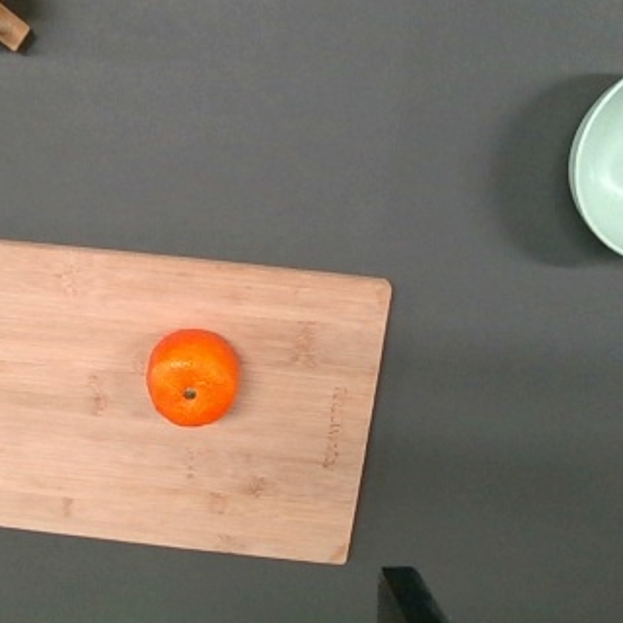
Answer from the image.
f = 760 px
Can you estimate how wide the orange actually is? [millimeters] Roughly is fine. 64 millimetres.
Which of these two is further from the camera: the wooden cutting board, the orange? The wooden cutting board.
